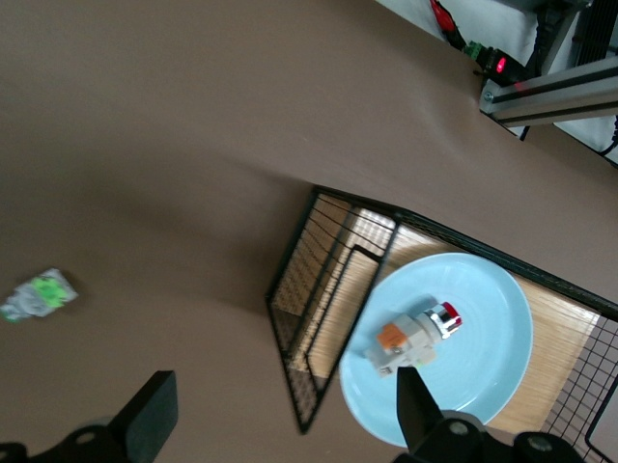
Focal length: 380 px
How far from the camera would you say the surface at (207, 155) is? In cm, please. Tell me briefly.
The surface at (207, 155) lies at roughly 42.5 centimetres from the camera.

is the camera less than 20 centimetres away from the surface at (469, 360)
no

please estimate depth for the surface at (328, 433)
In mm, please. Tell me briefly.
The camera is separated from the surface at (328, 433) by 530 millimetres.

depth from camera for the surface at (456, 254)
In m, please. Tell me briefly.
The range from the camera to the surface at (456, 254) is 0.315 metres.

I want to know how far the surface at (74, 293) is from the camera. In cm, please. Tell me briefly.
The range from the camera to the surface at (74, 293) is 41.5 centimetres.

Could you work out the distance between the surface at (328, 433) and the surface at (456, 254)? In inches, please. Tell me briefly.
The surface at (328, 433) and the surface at (456, 254) sit about 14.0 inches from each other.

